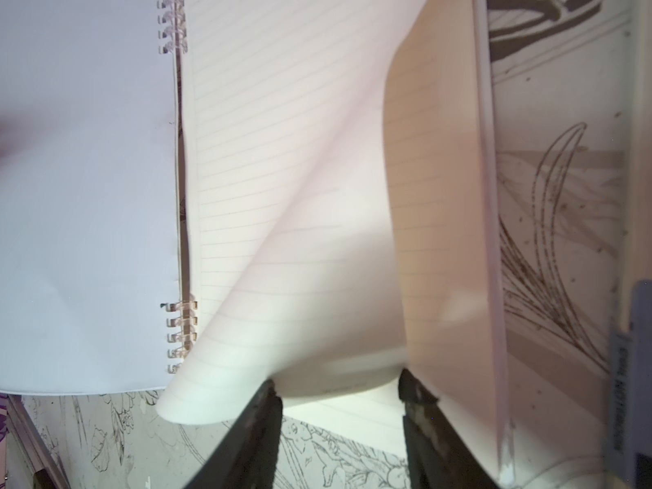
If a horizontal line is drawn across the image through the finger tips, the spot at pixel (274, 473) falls below it.
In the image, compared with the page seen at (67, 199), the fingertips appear lower.
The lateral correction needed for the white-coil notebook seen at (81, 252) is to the left.
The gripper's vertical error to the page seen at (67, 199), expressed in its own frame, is 3 cm up.
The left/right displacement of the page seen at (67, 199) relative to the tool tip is 18 cm to the left.
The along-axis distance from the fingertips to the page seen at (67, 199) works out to 11 cm.
